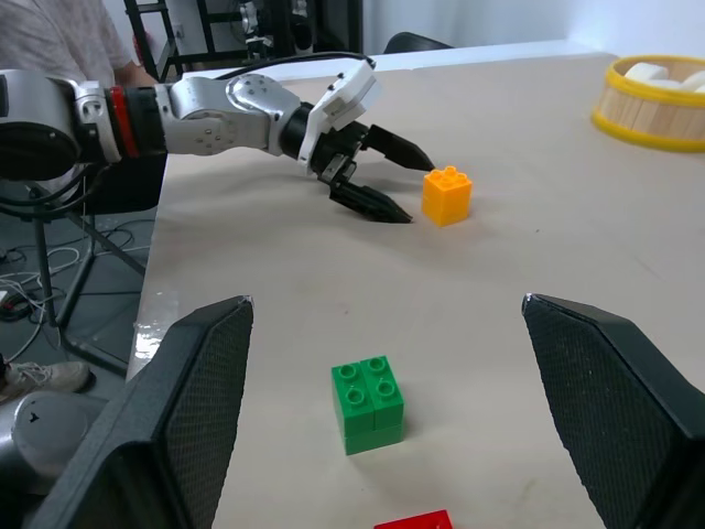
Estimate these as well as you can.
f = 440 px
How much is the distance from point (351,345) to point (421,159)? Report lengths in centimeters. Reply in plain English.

Taking depth into account, point (351,345) and point (421,159) are 22.3 centimeters apart.

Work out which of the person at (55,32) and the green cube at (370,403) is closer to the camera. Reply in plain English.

Between the person at (55,32) and the green cube at (370,403), the one more in the foreground is the green cube.

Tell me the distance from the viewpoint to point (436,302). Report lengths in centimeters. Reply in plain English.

Point (436,302) appears at a camera distance of 31.0 centimeters.

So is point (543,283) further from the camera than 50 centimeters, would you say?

No.

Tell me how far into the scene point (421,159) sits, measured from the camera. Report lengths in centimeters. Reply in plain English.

Point (421,159) sits 42.3 centimeters from the camera.

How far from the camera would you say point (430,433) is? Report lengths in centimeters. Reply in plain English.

From the viewpoint of this photo, point (430,433) is 22.9 centimeters away.

